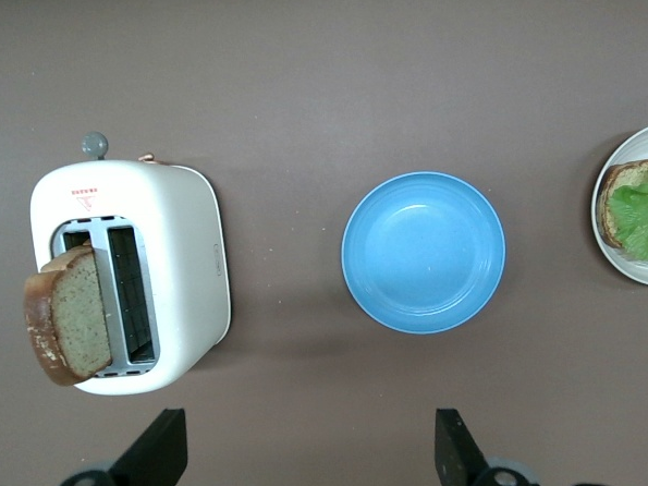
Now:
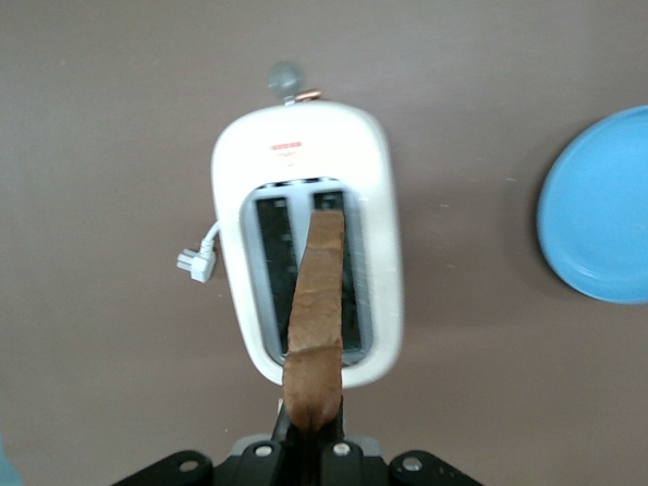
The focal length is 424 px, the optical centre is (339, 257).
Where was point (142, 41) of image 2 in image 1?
[21, 111]
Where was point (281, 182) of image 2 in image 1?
[83, 219]
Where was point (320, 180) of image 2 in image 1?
[114, 218]
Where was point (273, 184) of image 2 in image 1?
[77, 220]
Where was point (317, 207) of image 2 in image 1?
[113, 239]
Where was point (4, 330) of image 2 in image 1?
out of view
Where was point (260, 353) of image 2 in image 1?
hidden
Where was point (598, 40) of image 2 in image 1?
[379, 124]
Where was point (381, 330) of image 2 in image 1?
[163, 341]
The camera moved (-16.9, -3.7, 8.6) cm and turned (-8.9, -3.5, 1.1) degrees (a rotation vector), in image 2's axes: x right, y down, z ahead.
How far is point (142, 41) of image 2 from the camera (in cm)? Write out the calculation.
Match in image 1: (21, 111)
Lens distortion: small
Without the rotation = (21, 111) rotated by (8.9, 3.5, -1.1) degrees = (37, 47)
Shift in x = 37 − 142 = -105 px
Pixels from centre = 37 − 339 = -302 px
Depth = (focal length × move right − pixels from centre × move ahead) / shift = (424 × (-16.9) − (-302) × 8.6) / (-105) = (-7165.6 − (-2597.2)) / (-105) = -4568.4 / (-105) = 43.5 cm
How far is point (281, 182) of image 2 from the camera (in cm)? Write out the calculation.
Match in image 1: (83, 219)
Lens distortion: small
Without the rotation = (83, 219) rotated by (8.9, 3.5, -1.1) degrees = (110, 158)
Shift in x = 110 − 281 = -171 px
Pixels from centre = 110 − 339 = -229 px
Depth = (focal length × move right − pixels from centre × move ahead) / shift = (424 × (-16.9) − (-229) × 8.6) / (-171) = (-7165.6 − (-1969.4)) / (-171) = -5196.2 / (-171) = 30.4 cm
